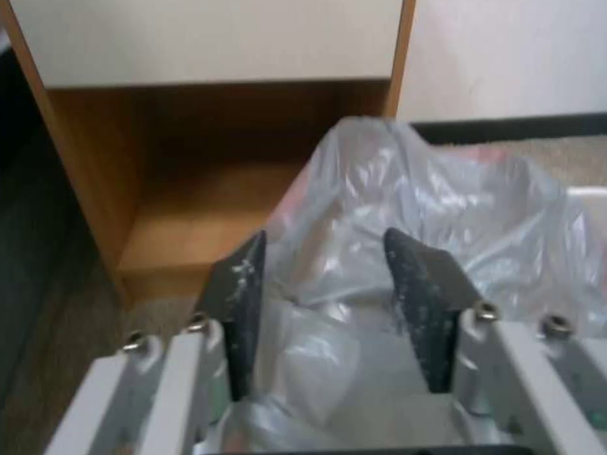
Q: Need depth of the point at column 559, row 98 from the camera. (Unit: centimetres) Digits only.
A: 78.7
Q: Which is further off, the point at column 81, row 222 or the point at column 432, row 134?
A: point at column 432, row 134
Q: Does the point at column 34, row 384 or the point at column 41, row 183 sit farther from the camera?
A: point at column 41, row 183
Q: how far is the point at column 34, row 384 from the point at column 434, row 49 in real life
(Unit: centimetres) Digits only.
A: 84.3
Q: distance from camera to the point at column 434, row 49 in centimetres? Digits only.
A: 69.3
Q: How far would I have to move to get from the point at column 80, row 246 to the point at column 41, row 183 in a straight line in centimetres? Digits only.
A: 10.3
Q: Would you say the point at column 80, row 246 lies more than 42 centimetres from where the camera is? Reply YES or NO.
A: YES
